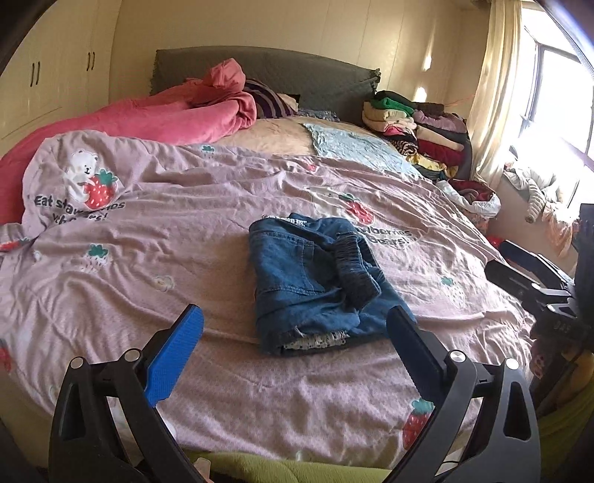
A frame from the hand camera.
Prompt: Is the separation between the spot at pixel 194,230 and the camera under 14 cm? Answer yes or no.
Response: No

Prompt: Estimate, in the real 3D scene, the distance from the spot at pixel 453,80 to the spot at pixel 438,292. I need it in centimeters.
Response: 278.0 cm

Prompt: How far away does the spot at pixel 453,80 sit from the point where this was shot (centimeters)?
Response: 158.5 cm

